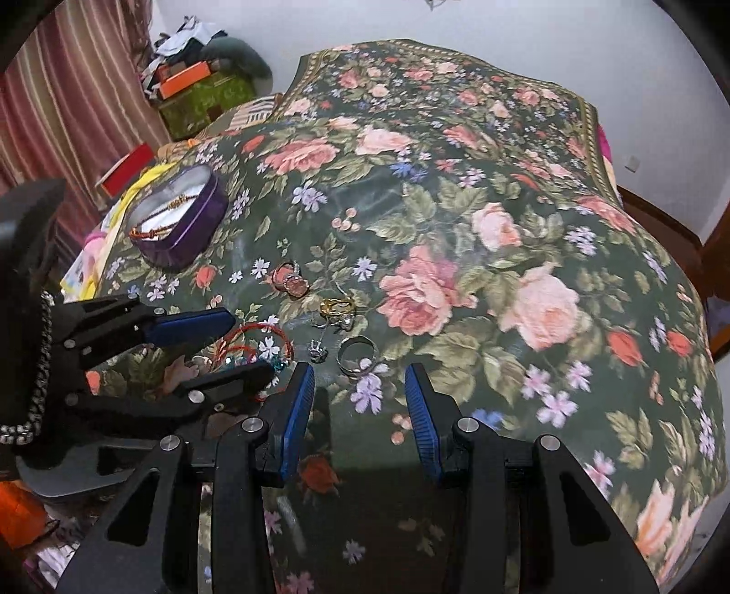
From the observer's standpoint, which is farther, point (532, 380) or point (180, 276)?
point (180, 276)

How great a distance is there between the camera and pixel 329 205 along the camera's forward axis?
182 millimetres

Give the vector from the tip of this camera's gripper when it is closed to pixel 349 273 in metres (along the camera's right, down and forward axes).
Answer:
(-0.005, -0.054, 0.043)

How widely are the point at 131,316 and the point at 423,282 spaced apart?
0.559ft

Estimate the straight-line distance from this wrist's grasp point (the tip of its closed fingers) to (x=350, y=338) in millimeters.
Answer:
29

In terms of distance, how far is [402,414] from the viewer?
115 mm

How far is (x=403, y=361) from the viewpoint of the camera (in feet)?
0.444

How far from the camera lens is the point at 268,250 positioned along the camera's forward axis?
0.621 feet

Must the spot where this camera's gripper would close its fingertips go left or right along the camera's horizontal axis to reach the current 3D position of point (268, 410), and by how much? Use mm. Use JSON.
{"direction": "left", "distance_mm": 30}

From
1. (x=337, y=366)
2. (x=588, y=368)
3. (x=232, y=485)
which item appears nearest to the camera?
(x=232, y=485)

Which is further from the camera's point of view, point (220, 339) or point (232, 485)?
point (220, 339)

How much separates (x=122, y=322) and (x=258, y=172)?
16.4 cm

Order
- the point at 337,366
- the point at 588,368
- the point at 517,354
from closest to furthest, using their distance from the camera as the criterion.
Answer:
the point at 588,368, the point at 517,354, the point at 337,366

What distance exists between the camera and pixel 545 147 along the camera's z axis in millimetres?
393

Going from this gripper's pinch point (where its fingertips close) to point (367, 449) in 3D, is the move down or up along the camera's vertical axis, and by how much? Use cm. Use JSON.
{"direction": "down", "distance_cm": 2.6}

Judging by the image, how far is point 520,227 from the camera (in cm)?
15.5

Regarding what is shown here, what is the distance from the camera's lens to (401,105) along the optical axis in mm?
426

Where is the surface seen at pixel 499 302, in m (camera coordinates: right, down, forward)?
(0.072, 0.000, 0.129)

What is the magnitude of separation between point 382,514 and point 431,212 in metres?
0.166

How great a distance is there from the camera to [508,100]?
411 millimetres

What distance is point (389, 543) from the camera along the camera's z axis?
7.5 cm

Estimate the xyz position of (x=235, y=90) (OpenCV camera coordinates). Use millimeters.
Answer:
(-691, -1218, 1172)

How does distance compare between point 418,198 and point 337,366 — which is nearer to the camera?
point 337,366

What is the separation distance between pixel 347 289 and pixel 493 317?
0.085 meters

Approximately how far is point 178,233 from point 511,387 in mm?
224

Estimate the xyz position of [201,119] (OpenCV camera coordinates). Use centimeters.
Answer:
(-83.9, -99.0, 112.6)

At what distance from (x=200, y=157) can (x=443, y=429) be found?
0.370 m
